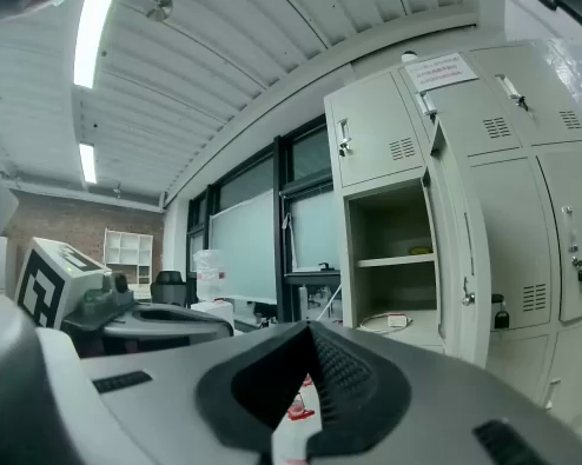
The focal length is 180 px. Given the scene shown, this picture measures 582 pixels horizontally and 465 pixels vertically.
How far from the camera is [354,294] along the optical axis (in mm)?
514

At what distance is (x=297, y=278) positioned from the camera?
1548mm

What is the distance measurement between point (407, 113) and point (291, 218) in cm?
139.6

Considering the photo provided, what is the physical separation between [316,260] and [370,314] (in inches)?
36.49

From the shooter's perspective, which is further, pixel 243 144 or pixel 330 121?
pixel 243 144

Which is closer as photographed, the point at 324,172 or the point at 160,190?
the point at 324,172

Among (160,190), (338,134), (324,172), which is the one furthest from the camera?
(160,190)

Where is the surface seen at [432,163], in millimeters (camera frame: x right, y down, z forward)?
(280, -142, 280)

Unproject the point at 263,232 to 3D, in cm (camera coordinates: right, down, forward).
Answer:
(-31.2, 0.0, 199.9)

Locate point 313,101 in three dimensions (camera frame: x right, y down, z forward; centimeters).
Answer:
(19.9, -127.1, 149.9)

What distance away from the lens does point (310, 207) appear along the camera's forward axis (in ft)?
5.320

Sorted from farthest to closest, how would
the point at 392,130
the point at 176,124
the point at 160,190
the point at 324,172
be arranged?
the point at 160,190 > the point at 176,124 > the point at 324,172 > the point at 392,130

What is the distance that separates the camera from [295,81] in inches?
56.45

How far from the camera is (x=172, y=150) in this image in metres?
2.422

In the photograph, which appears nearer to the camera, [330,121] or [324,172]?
[330,121]

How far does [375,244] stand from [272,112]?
5.455ft

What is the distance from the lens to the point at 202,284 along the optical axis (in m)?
1.484

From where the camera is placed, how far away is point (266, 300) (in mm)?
1837

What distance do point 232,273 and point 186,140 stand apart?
2.035 m

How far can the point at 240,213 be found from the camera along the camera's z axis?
237.5 cm

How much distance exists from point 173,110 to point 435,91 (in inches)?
96.62

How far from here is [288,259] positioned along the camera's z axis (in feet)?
5.612

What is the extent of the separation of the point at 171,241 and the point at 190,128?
2364 millimetres
